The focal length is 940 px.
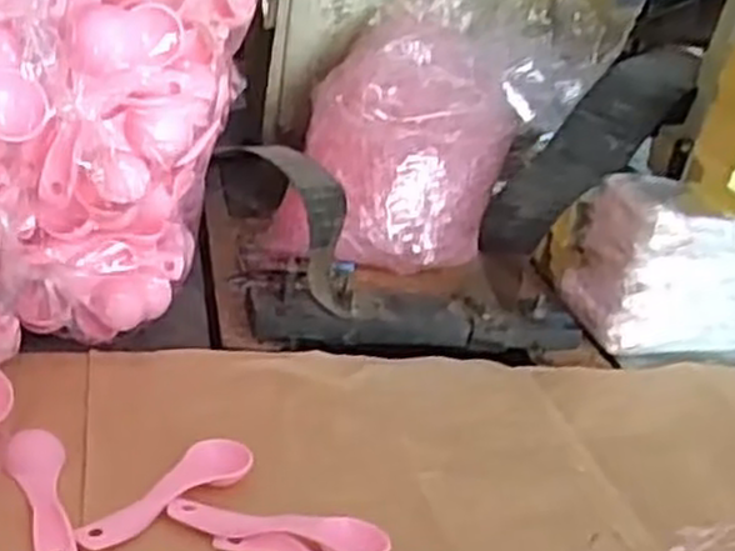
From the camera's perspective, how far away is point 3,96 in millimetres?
419

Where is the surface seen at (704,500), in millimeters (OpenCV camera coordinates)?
(184, 126, 549)

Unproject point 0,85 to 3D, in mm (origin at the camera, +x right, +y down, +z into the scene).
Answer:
(-168, -88, 419)

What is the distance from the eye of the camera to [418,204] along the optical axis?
0.758 metres

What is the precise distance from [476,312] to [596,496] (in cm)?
18.9

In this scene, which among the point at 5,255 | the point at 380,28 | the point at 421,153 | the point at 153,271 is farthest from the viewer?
the point at 380,28

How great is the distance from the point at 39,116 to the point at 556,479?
0.349 metres

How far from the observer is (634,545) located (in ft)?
1.670

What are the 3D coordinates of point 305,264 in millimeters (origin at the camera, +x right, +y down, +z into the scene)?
(-44, -8, 661)

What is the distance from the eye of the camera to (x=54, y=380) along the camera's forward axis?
0.569 m

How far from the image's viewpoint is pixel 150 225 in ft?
2.055

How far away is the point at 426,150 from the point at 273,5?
0.639 ft

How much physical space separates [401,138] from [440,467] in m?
0.303

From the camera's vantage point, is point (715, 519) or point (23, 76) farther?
point (715, 519)

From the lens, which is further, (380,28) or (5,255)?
(380,28)

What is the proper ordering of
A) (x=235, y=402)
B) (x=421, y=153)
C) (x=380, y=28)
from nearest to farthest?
(x=235, y=402), (x=421, y=153), (x=380, y=28)

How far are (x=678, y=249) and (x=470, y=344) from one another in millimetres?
152

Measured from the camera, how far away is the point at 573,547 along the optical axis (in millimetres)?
504

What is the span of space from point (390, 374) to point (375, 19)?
13.75 inches

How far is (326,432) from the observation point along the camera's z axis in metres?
0.554

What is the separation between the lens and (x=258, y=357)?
0.622m

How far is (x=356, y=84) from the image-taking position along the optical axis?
0.784 m

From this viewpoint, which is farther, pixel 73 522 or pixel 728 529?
pixel 728 529
